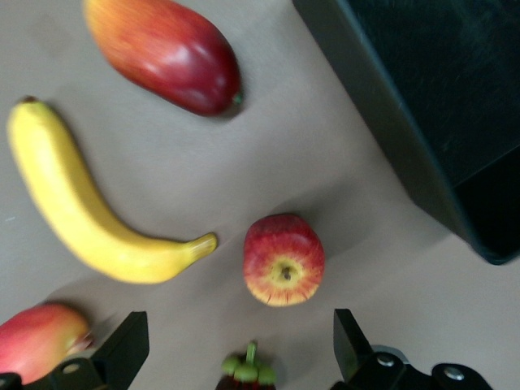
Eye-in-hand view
From the viewpoint of this photo, the small dark fruit seen at (248, 375) is 289 millimetres away.
